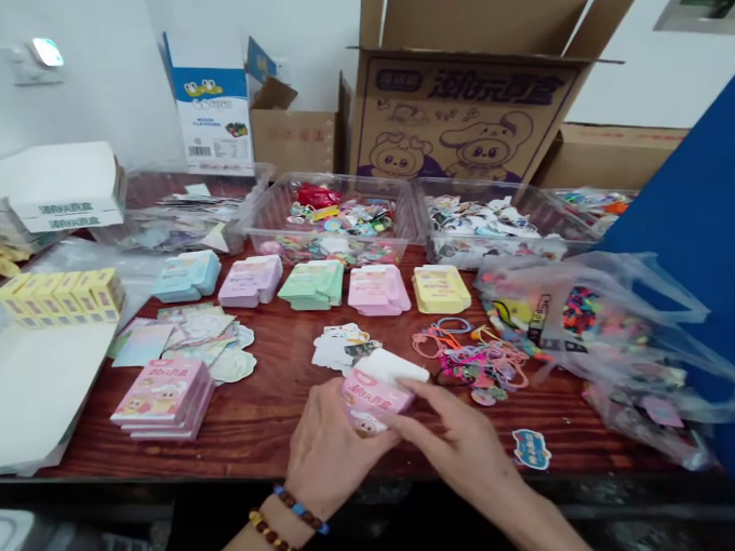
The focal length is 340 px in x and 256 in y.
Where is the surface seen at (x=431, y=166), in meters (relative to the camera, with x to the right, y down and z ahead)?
(0.190, -0.436, 1.050)

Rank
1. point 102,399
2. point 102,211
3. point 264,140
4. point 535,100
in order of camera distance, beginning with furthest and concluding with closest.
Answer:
point 264,140
point 535,100
point 102,211
point 102,399

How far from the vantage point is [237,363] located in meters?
0.47

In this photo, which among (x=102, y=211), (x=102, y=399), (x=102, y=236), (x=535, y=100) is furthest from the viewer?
(x=535, y=100)

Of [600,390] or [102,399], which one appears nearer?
[102,399]

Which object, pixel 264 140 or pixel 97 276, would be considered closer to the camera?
pixel 97 276

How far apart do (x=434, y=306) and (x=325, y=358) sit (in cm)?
22.8

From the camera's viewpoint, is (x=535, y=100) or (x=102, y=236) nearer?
(x=102, y=236)

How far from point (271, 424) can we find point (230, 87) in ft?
3.84

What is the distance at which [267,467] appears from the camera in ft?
1.17

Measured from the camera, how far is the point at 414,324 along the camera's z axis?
59.1 cm

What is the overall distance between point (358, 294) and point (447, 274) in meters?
0.20

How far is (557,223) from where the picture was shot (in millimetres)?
857

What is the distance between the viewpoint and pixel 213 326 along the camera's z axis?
1.711 ft

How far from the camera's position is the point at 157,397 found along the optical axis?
347 millimetres

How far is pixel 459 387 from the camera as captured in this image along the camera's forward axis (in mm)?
482

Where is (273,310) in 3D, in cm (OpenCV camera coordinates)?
(-17.0, 8.5, 59.1)

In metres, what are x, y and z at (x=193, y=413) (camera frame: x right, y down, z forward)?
(-0.202, 0.214, 0.371)

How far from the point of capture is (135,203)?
0.81 m

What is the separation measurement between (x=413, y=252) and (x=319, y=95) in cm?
96.0

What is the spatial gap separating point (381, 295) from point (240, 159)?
2.814 ft

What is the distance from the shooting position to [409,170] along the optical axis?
1.07m

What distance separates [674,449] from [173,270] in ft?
2.55
